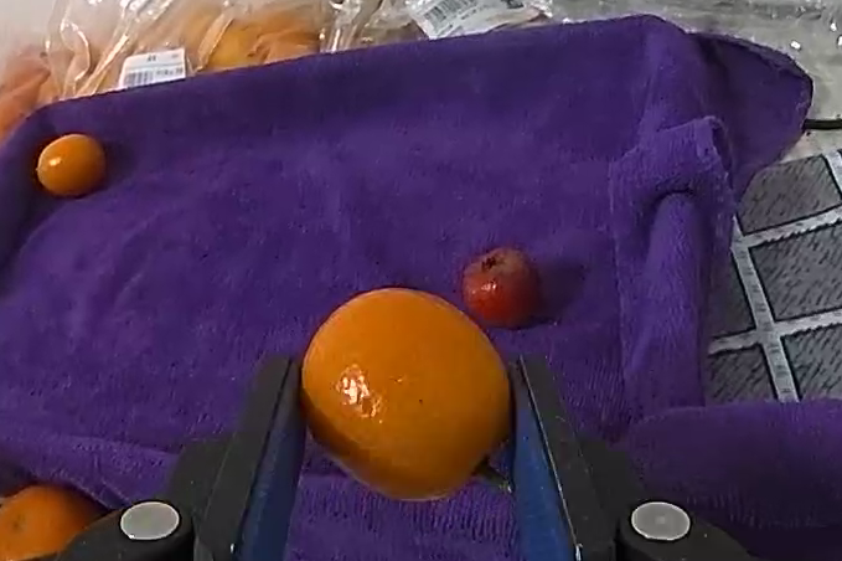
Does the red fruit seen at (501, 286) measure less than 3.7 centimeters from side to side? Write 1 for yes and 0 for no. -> 1
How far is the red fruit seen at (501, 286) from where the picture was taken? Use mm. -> 212
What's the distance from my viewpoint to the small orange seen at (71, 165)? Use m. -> 0.355
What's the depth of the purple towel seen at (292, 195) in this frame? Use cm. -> 30.9
